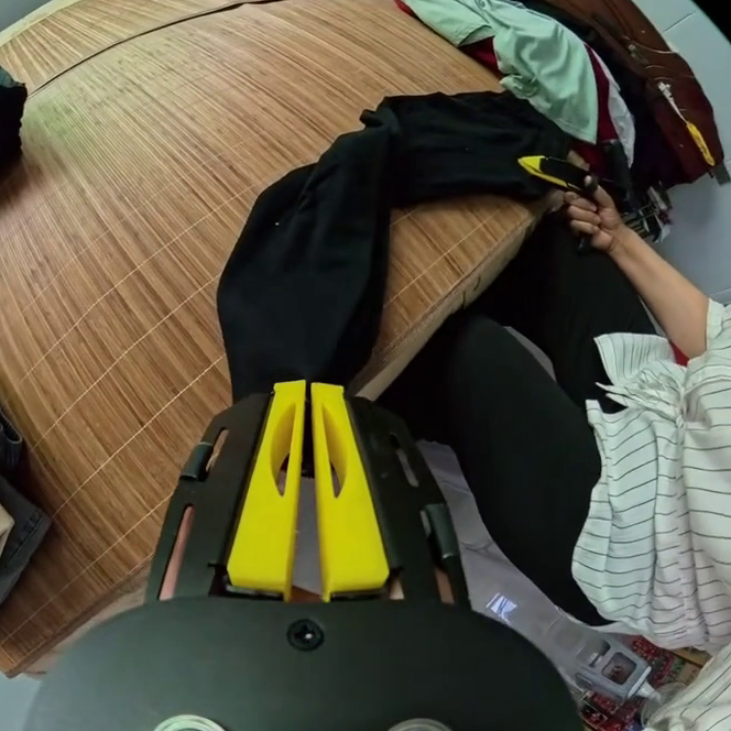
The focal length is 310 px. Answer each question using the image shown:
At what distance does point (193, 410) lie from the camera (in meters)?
0.294

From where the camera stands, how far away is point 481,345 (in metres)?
0.449

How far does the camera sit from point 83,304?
0.264 meters

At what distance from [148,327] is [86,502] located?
219mm

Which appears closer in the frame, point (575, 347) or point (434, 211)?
point (434, 211)

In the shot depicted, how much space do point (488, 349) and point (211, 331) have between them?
1.221 ft

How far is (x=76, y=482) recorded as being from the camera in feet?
0.761

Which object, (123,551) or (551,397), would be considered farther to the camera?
(551,397)

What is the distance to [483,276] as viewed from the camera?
0.485m

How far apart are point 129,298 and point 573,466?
1.934 ft

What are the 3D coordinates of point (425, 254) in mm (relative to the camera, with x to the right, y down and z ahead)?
(85, -150, 413)

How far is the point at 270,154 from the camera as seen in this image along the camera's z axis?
0.369 metres

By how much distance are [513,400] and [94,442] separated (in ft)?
1.755

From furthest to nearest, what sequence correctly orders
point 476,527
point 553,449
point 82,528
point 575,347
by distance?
1. point 476,527
2. point 575,347
3. point 553,449
4. point 82,528

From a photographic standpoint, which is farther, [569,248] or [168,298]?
[569,248]

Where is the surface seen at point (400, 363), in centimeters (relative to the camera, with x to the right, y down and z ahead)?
(4.8, -0.3, 43.0)

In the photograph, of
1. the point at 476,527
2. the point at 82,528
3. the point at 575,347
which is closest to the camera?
the point at 82,528

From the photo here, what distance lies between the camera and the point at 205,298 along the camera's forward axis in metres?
0.316

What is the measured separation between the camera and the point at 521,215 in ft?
1.661

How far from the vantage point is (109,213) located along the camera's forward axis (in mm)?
287

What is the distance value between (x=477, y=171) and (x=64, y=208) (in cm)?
62.8

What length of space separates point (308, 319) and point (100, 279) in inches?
10.29

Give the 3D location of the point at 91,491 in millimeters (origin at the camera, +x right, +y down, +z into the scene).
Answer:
(-300, 138, 237)
